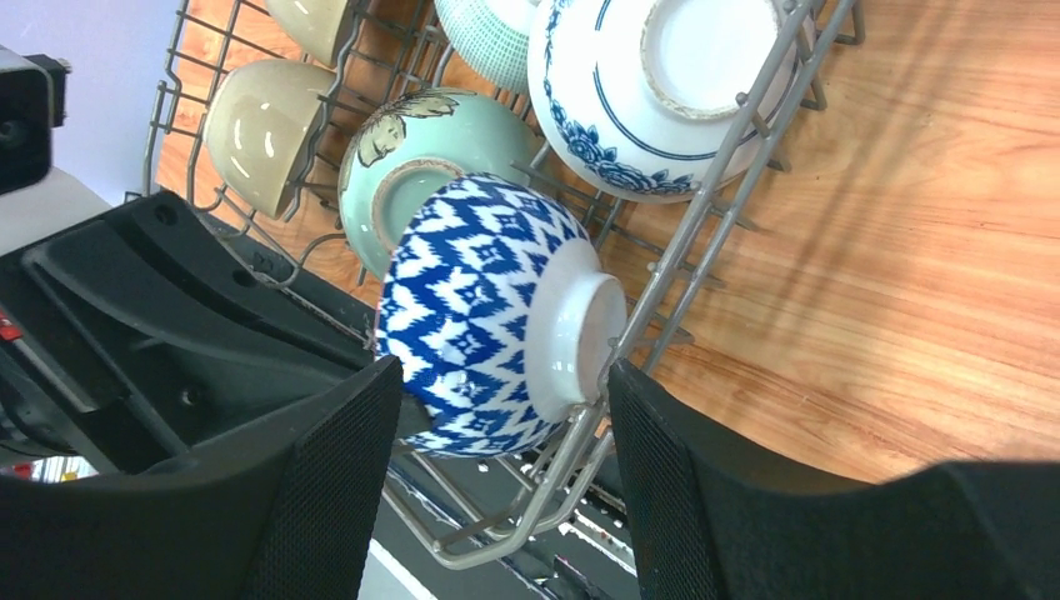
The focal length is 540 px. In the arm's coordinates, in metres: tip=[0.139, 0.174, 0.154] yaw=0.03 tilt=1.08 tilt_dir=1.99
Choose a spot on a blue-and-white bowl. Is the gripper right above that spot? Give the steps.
Blue-and-white bowl: at (501, 305)
Where the gripper would land: (566, 364)
Offset right in the image ≈ -0.011 m
Offset up in the image ≈ 0.018 m
Image right, in the arm's axes = (cos(yaw), sin(yaw)) = (cos(0.03), sin(0.03)) = (1.000, 0.030)
Image up, in the arm's axes = (-sin(yaw), cos(yaw)) = (-0.030, 1.000)
Move = offset right · image right + offset up · image up = -0.011 · (1.000, 0.030) + 0.018 · (-0.030, 1.000) = (-0.012, 0.018) m
Target = tip + move = (0.139, 0.174) + (-0.012, 0.018) = (0.127, 0.192) m
Length of the move = √((-0.012)² + 0.018²) = 0.022 m
Lined up (within 0.02 m)? 0.022 ≥ 0.02, so no
